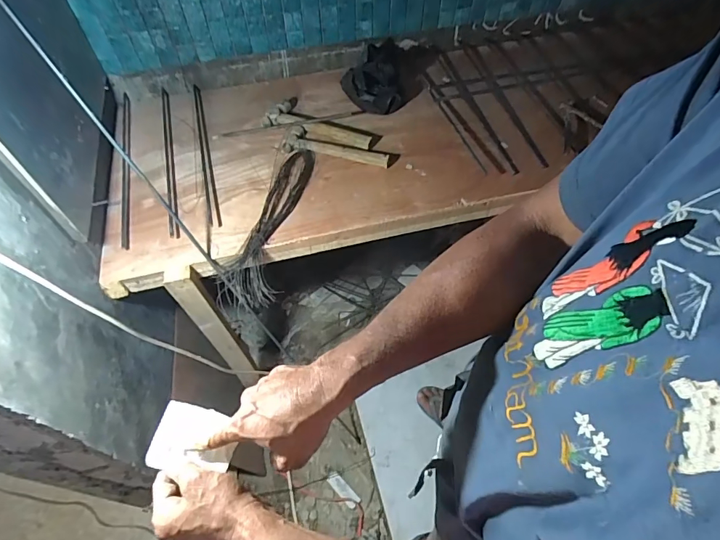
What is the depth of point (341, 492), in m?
1.341
